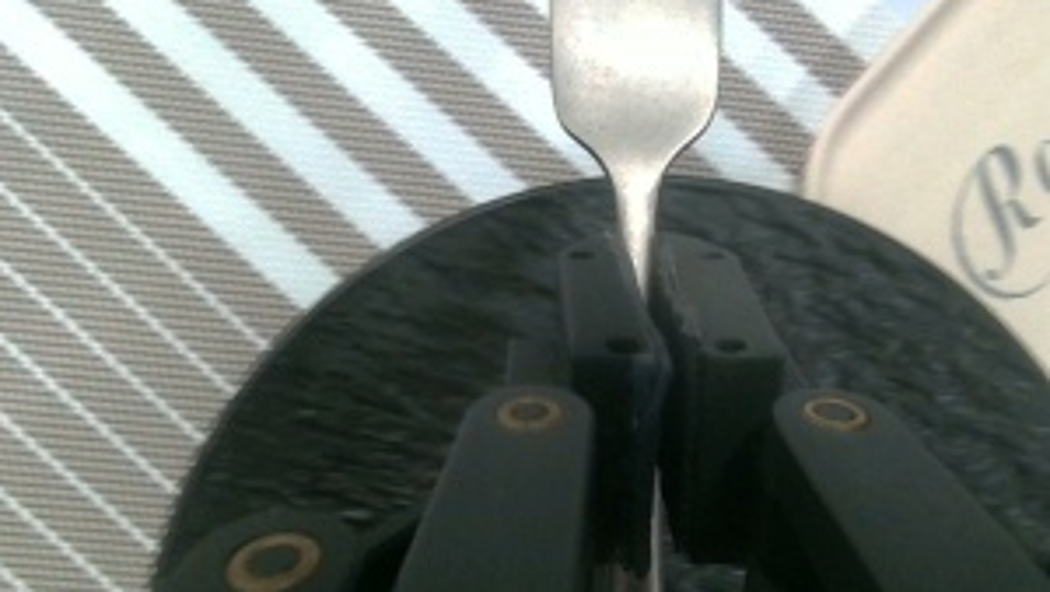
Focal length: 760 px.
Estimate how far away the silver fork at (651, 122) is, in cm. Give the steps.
Real size ~ 1.9 cm
Opposite edges: (565, 122), (705, 122)
Apparent size = 705 - 565 = 140 px
Distance from the camera = focal length * real size / apparent size = 760 * 1.9 / 140 = 10.3 cm
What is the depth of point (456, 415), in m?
0.16
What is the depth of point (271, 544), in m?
0.07
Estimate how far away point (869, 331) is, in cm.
16.4
